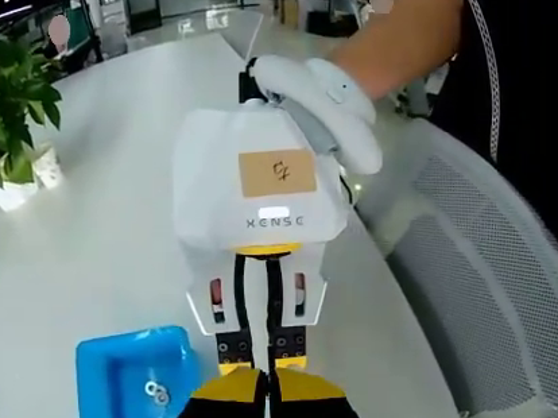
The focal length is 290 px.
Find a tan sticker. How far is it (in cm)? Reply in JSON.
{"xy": [276, 171], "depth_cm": 9.3}
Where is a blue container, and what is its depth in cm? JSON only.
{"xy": [117, 367], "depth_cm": 25.9}
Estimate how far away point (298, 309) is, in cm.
16.9
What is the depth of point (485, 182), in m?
0.240
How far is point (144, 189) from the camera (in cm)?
43.4
